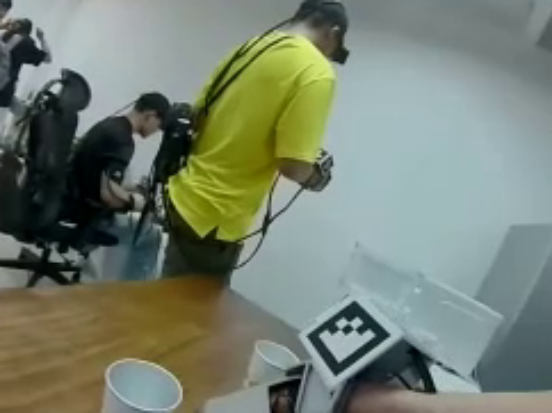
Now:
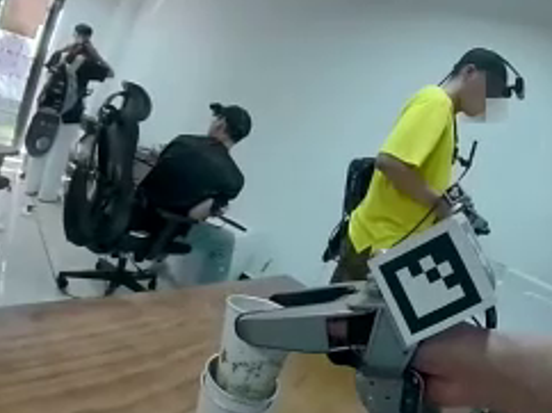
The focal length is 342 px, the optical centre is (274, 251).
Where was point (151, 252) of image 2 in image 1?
[79, 243]
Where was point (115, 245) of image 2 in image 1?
[42, 234]
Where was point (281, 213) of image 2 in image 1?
hidden
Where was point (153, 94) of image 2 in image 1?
[92, 84]
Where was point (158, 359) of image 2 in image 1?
[66, 356]
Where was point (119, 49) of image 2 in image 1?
[59, 32]
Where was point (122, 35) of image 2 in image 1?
[63, 18]
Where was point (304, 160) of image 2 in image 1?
hidden
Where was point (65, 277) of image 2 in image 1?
out of view
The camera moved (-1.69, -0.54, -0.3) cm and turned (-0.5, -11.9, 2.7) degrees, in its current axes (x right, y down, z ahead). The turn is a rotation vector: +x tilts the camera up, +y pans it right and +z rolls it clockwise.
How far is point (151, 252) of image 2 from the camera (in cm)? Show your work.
Match in image 1: (79, 243)
Lens distortion: too large to triangulate
Depth by eye ~ 174.6 cm
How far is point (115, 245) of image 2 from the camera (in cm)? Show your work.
Match in image 1: (42, 234)
Lens distortion: too large to triangulate
Depth by eye ~ 163.7 cm
